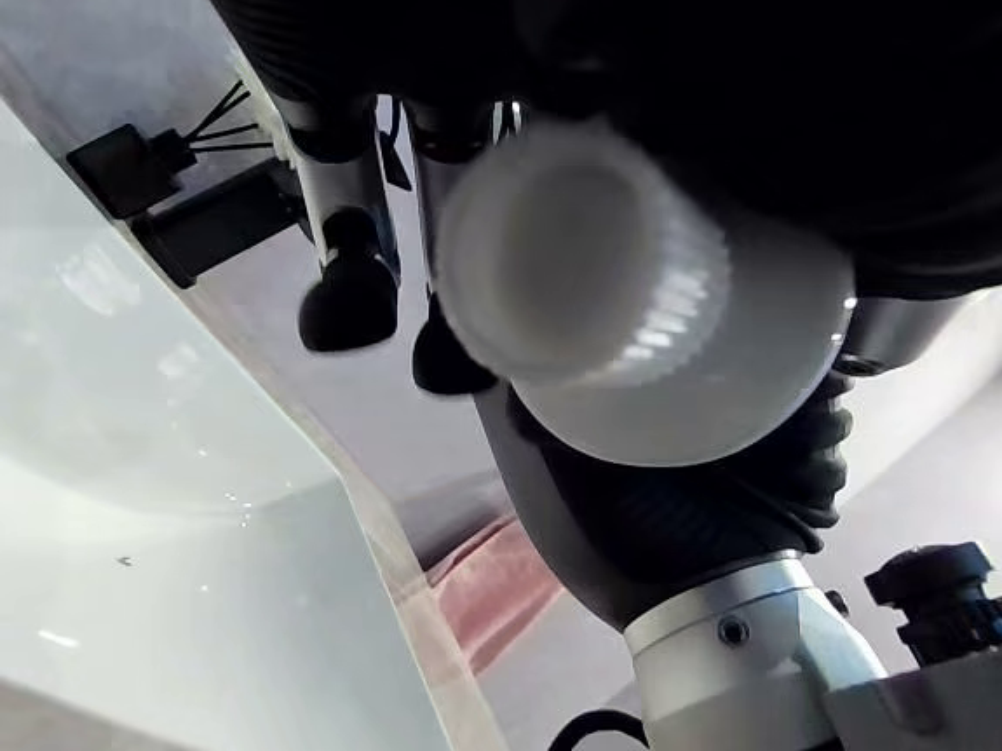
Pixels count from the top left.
Estimate the white cap near (603,305)'s real width, not how big it looks in the image. Answer in a sentence.
I'd estimate 1.6 inches.
What's the distance to the white cap near (603,305) from the camera position? Tell me briefly.
Approximately 2.5 inches.
